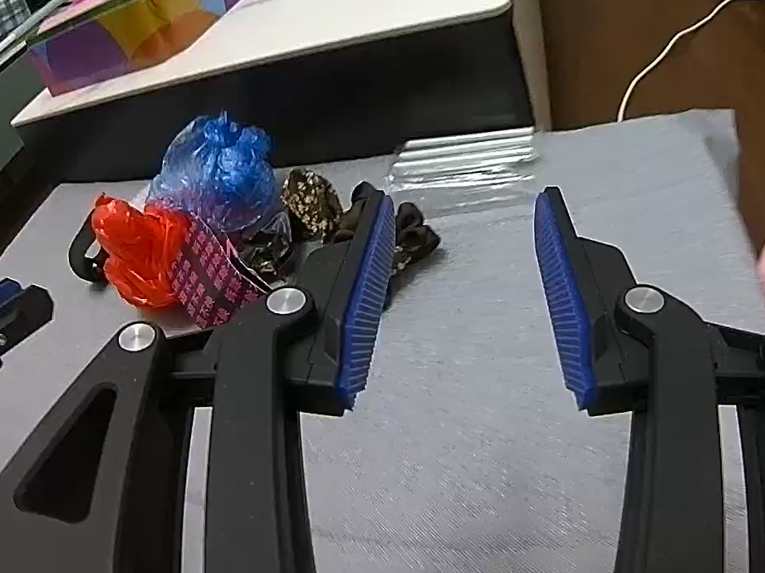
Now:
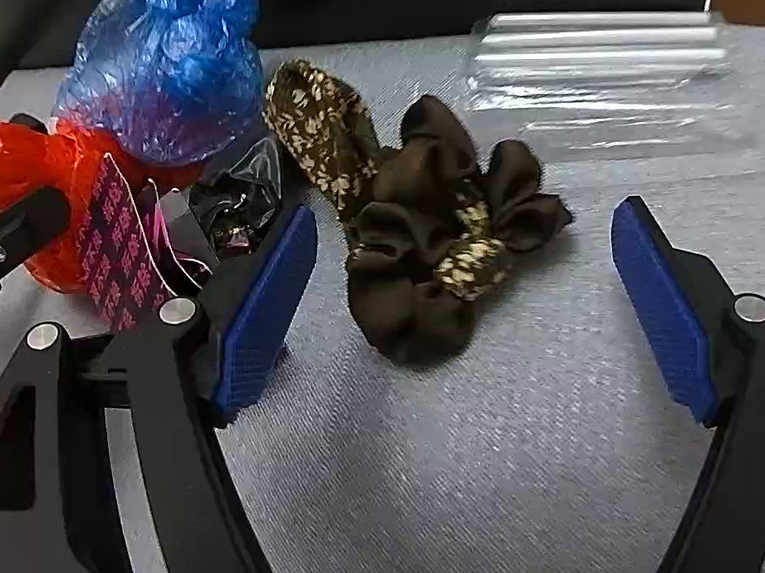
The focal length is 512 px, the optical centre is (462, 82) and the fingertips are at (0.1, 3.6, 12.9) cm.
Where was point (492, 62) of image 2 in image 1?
[402, 167]
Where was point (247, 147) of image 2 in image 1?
[271, 216]
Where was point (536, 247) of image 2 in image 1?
[421, 254]
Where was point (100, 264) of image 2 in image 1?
[191, 284]
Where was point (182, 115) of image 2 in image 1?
[229, 202]
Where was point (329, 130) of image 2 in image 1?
[317, 199]
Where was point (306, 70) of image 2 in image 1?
[304, 171]
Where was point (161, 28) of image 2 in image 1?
[215, 153]
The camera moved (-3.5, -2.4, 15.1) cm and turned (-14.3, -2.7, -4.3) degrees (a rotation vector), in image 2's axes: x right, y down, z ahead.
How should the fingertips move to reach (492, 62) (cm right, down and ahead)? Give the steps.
In image 1: (402, 167)
Lens distortion: small
Corrected for the turn = (402, 167) rotated by (14.3, 2.7, 4.3) degrees = (426, 35)
Disparity in x = 426 − 492 = -66 px
Pixels from centre = 426 − 462 = -36 px
Depth = (focal length × move right − pixels from centre × move ahead) ÷ disparity = (512 × (-3.5) − (-36) × 15.1) ÷ (-66) = (-1792 − (-543.6)) ÷ (-66) = -1248.4 ÷ (-66) = 18.9 cm
Right of the camera = (x − centre x) × depth ÷ focal length = (492 − 462) × 18.9 ÷ 512 = 1.1 cm
Down from the camera = (y − centre y) × depth ÷ focal length = (62 − 82) × 18.9 ÷ 512 = -0.7 cm
From the fingertips = (right, down, depth) − fingertips = (1.1, -0.7, 18.9) − (0.1, 3.6, 12.9) = (1.0, -4.3, 6.0) cm
If I closed now, would that point be between the fingertips? no
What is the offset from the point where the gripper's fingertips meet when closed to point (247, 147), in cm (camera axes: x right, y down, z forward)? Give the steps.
In image 1: (271, 216)
Lens distortion: too large to triangulate
Depth ≈ 17.2 cm
Right of the camera ≈ -7.8 cm
Down from the camera ≈ 2.3 cm
From the fingertips = (right, down, depth) − fingertips = (-7.8, 2.3, 17.2) − (0.1, 3.6, 12.9) = (-7.9, -1.3, 4.3) cm
If I closed now, would that point be between the fingertips? no
